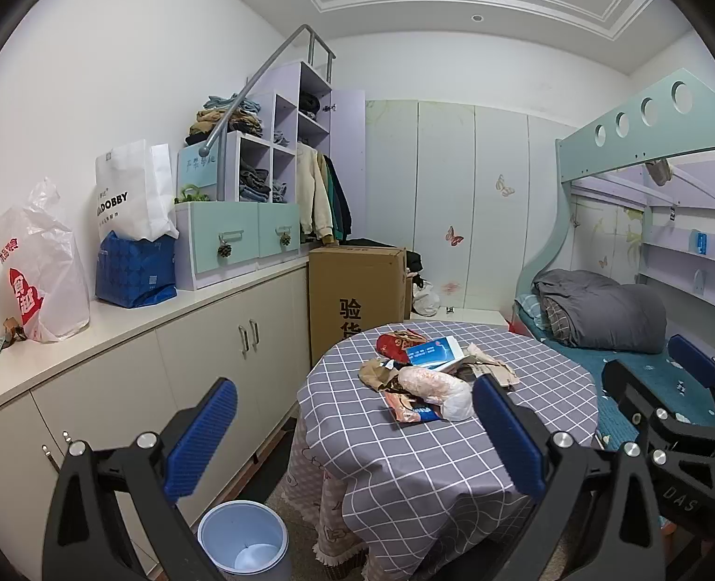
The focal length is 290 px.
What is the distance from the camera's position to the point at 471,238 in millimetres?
1835

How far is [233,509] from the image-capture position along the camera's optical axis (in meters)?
0.585

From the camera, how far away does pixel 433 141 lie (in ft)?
5.717

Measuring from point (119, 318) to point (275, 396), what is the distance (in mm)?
787

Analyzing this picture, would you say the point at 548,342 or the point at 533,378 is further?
the point at 548,342

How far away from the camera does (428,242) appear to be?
6.296ft

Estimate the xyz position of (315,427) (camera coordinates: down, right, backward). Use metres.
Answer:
(0.208, -0.064, -0.397)

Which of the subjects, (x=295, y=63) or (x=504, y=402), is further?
(x=295, y=63)

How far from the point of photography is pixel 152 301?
701mm

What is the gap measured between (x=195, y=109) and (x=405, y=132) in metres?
1.363

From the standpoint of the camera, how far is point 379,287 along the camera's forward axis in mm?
1339

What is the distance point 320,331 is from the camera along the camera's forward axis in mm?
1463

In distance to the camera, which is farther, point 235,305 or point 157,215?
point 235,305

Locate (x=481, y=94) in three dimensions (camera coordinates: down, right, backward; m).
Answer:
(-1.406, 0.891, -1.565)

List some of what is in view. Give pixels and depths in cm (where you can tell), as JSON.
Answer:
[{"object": "red wrapper", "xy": [393, 345], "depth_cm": 59.2}, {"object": "round table", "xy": [445, 457], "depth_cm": 30.9}, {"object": "light blue bin", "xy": [244, 544]}, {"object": "pink-white plastic bag", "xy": [438, 390], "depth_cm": 40.1}]

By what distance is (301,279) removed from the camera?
4.544 feet

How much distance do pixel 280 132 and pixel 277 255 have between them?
70.9cm

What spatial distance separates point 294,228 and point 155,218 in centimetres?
82.4
